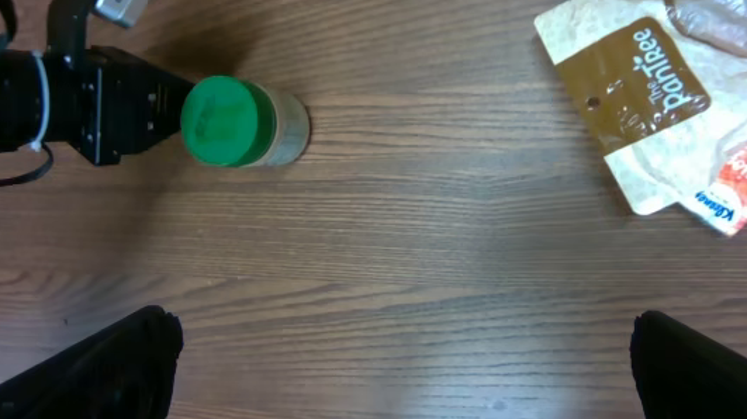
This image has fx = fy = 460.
1. For a straight-on approach to the packet located at <691, 68>, what lateral and vertical repositioning does the gripper need first? Use inches.
6.3 inches right and 0.5 inches up
2. The gripper needs to line up with the jar located at <244, 118>; what side-to-side move does that take? Use inches.
4.8 inches left
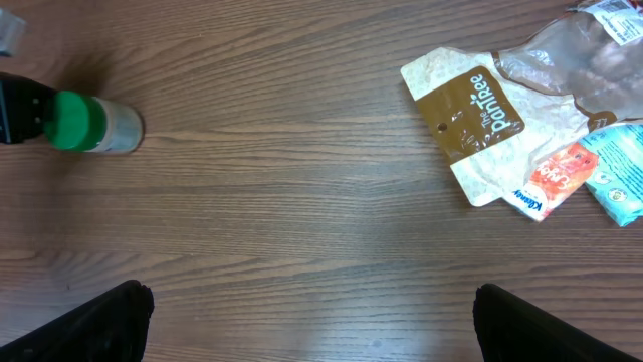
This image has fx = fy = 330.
3. For a straight-on approach to the packet located at <512, 102>, what lateral and vertical repositioning does the gripper need first? Use inches.
6.3 inches right and 0.7 inches up
4. The gripper needs to line up with the jar located at <92, 125>; what side-to-side move does that take? Use inches.
10.5 inches left
